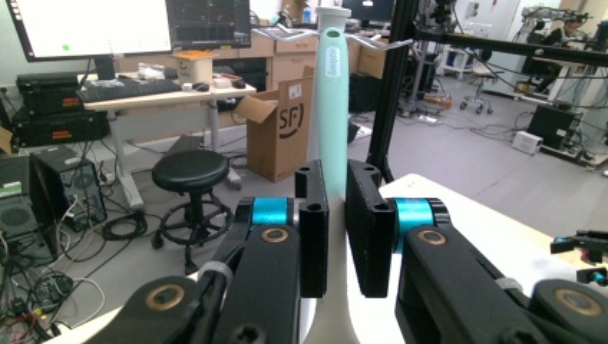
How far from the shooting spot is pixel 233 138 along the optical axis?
2772mm

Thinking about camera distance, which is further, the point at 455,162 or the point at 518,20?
the point at 518,20

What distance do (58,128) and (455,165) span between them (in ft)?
10.470

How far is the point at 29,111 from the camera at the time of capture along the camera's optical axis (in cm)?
221.8

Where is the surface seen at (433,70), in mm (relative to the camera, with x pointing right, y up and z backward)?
(1908, 1495, -4573)

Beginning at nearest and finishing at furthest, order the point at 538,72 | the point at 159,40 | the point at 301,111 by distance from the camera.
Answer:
the point at 159,40, the point at 301,111, the point at 538,72

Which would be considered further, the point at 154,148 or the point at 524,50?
the point at 154,148

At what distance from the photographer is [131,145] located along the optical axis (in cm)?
245.3

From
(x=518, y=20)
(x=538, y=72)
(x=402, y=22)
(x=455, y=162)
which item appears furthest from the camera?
(x=538, y=72)

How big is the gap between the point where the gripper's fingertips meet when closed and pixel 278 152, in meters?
1.928

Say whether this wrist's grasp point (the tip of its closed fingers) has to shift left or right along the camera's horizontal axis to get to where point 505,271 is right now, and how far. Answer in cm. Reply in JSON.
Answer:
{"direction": "right", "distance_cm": 39.1}

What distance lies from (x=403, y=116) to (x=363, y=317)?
365.4cm

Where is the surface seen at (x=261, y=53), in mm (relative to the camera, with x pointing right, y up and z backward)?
(-387, 1076, -2819)

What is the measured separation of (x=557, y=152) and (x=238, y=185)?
10.157ft

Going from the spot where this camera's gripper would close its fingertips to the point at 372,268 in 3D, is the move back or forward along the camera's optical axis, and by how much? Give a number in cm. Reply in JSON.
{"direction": "back", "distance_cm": 3.4}

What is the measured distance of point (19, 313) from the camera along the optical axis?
1.127 metres

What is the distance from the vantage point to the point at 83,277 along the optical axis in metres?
1.309

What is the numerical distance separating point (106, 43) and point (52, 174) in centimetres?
64.9

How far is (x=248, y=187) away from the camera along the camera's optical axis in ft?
6.727

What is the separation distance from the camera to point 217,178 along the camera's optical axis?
1282 mm

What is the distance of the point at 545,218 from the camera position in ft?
6.837

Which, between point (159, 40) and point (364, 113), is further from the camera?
point (364, 113)

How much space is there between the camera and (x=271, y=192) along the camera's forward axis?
2017 mm

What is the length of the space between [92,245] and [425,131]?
10.429ft

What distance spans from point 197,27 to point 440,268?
6.501 ft

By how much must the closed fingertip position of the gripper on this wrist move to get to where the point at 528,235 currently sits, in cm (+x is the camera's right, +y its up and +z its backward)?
(52.0, -14.3, -61.7)

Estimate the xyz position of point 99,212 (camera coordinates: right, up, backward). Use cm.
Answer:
(-102.8, -20.4, -155.2)
